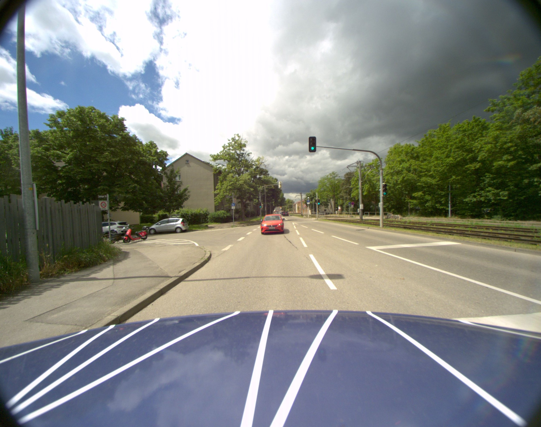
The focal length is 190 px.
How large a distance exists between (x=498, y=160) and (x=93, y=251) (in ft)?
105

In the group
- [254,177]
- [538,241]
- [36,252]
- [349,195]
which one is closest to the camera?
[36,252]

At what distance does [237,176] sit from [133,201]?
13.7 meters

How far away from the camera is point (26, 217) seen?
4.04 metres

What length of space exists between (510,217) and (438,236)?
15655 millimetres

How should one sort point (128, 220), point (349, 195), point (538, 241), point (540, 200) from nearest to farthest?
point (538, 241), point (540, 200), point (128, 220), point (349, 195)

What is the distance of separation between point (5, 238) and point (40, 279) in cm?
116

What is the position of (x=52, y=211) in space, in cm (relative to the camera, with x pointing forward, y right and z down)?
(491, -566, -10)

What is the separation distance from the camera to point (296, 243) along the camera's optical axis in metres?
10.3

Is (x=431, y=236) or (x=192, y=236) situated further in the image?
(x=192, y=236)

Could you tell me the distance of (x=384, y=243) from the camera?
9072 millimetres

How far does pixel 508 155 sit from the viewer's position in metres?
16.6

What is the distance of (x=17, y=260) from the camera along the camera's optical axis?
13.1 ft

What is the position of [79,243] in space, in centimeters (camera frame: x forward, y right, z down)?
(584, -590, 85)

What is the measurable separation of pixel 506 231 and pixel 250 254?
53.3ft

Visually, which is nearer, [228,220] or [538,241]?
[538,241]

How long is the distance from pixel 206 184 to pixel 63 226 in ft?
93.9

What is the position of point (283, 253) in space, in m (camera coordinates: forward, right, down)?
(7.96, 0.48, 1.60)

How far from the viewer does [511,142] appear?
1626 centimetres

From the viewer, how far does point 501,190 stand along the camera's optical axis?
18.3 metres

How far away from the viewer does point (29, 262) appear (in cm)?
407

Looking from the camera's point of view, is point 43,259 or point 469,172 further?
point 469,172

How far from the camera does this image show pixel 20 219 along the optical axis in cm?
395
